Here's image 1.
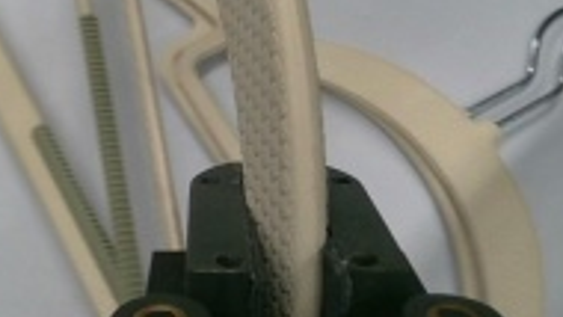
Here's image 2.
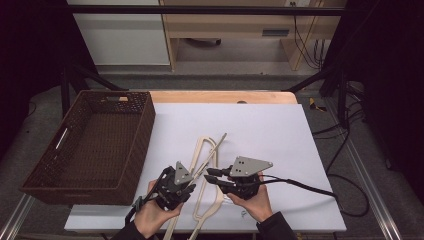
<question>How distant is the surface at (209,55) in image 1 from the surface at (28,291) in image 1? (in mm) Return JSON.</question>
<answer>{"value_mm": 100}</answer>
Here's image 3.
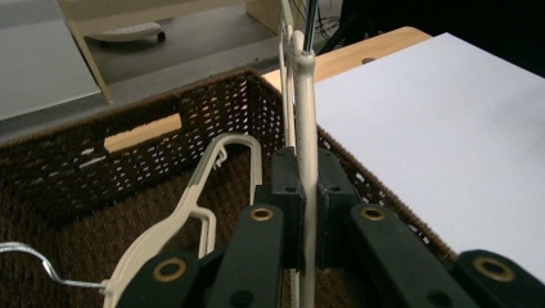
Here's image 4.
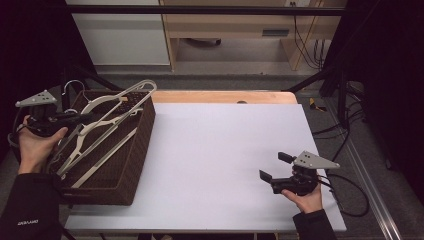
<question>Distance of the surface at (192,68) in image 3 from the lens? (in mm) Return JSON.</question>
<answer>{"value_mm": 1561}</answer>
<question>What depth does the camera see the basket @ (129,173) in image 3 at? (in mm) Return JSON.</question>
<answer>{"value_mm": 315}</answer>
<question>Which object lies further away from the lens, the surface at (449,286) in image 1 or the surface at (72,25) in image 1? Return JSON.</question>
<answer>{"value": "surface at (72,25) in image 1"}</answer>
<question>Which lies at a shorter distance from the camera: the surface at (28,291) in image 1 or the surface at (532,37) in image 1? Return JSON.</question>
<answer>{"value": "surface at (28,291) in image 1"}</answer>
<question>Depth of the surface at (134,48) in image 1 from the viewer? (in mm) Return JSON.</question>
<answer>{"value_mm": 224}</answer>
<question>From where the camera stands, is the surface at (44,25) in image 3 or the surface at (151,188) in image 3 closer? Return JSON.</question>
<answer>{"value": "surface at (151,188) in image 3"}</answer>
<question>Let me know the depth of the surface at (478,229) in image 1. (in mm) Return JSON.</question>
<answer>{"value_mm": 197}</answer>
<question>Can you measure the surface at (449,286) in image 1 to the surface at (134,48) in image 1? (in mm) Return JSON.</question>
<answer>{"value_mm": 130}</answer>
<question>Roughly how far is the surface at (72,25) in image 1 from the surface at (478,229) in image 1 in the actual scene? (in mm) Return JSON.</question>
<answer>{"value_mm": 155}</answer>
